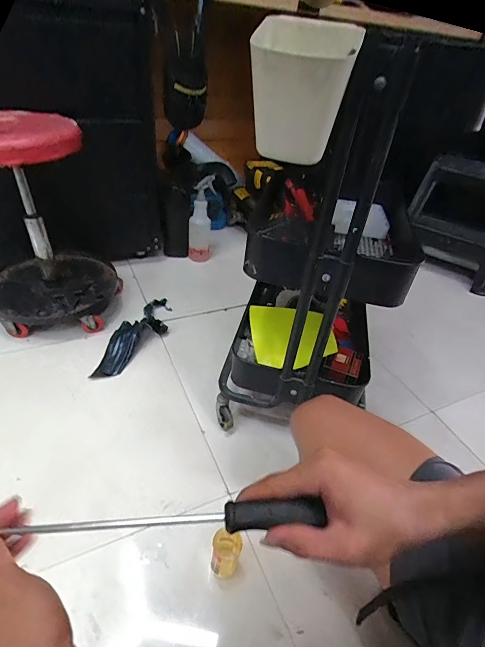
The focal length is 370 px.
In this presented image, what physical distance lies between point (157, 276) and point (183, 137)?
69.4cm

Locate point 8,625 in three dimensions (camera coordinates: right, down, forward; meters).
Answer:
(-0.151, 0.195, 0.239)

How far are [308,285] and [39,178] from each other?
1171 millimetres

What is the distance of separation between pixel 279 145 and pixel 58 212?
1211 millimetres

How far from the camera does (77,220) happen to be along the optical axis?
4.665 ft

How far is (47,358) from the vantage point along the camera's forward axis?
102.4 centimetres

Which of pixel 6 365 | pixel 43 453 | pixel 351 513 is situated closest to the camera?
pixel 351 513

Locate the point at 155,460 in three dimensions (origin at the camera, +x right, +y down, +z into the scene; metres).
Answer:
(-0.194, 0.305, 0.823)

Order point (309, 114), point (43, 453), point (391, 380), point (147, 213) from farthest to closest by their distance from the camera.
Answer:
1. point (147, 213)
2. point (391, 380)
3. point (43, 453)
4. point (309, 114)

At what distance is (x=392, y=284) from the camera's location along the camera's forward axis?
2.043 feet

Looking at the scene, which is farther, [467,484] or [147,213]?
[147,213]

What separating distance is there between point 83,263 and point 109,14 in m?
0.715

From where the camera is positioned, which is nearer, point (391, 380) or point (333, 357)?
point (333, 357)

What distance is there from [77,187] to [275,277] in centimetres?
103.6

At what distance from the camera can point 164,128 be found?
4.885 feet

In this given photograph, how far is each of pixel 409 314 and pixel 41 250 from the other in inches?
47.89

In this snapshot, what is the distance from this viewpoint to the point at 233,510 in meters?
0.306

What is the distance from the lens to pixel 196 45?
1054 mm

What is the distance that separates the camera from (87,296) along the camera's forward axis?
3.798ft

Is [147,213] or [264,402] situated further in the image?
[147,213]

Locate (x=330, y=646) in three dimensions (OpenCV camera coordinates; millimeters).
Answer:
(144, 528, 603)

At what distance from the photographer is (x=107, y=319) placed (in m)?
1.189

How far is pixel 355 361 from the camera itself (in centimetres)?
82.7
